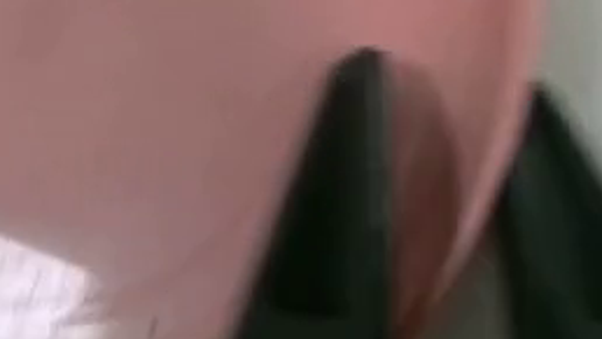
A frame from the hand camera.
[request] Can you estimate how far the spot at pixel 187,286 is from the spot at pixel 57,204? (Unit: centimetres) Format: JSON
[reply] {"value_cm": 3}
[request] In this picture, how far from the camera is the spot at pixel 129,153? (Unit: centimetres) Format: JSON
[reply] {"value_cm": 15}
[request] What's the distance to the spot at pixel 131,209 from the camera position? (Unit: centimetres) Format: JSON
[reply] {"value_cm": 15}
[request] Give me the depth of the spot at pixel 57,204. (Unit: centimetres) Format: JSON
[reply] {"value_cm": 15}
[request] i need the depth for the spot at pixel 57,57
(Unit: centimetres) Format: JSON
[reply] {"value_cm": 16}
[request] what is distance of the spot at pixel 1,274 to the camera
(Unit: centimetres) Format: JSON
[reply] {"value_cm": 15}
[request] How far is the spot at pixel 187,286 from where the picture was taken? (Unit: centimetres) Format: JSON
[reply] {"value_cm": 14}
